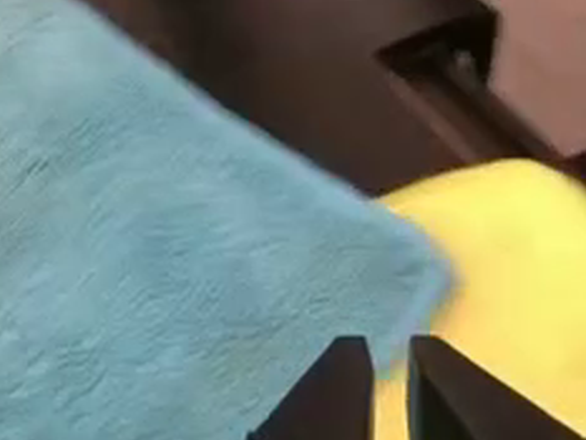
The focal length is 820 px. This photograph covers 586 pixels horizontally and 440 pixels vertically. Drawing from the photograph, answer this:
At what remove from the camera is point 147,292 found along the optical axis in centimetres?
18.2

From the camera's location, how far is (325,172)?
212 mm

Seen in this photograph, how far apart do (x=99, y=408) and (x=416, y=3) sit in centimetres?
15.3

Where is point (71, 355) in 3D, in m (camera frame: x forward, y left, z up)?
(0.177, 0.048, -0.029)

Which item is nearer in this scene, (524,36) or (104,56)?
(104,56)

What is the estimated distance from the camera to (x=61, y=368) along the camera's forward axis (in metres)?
0.176

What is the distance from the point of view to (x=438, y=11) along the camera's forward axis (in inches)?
9.66

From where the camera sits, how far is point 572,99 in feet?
4.418

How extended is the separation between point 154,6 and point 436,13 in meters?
0.091

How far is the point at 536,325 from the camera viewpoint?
16.9 cm

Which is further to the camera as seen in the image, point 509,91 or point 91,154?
point 509,91

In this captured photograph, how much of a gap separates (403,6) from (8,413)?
160 mm

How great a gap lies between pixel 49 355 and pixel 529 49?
137.6 cm

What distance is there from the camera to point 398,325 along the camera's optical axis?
0.170m

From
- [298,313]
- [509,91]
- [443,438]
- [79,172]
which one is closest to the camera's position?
[443,438]

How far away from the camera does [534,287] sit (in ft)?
0.573

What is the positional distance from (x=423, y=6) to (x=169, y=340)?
13.4 cm

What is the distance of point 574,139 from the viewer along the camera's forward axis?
4.239ft

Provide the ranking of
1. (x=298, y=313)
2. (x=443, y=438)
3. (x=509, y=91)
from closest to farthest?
(x=443, y=438) → (x=298, y=313) → (x=509, y=91)

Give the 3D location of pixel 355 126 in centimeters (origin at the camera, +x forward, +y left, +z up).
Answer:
(22.1, -1.7, 2.5)

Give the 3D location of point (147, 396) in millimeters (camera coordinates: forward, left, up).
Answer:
(167, 30, -36)

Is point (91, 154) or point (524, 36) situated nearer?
point (91, 154)

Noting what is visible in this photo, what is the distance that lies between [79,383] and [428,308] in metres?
0.076
